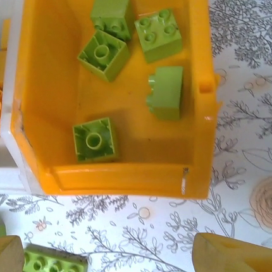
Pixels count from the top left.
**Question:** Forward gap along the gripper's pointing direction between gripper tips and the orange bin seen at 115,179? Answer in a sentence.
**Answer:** Moving straight along its axis, the tool tip reaches the level of the orange bin seen at 115,179 after 7.5 centimetres.

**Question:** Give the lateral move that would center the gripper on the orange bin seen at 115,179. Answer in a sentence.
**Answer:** The TCP must translate sideways to align with the orange bin seen at 115,179, by 0.7 centimetres right.

